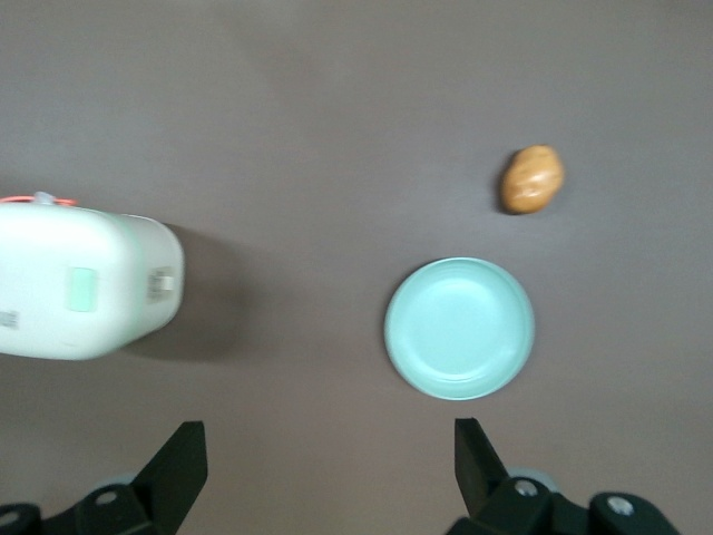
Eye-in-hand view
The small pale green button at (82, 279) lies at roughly 43.0 centimeters from the camera.
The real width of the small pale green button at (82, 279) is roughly 2.7 centimeters.
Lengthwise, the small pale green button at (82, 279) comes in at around 4.3 centimeters.
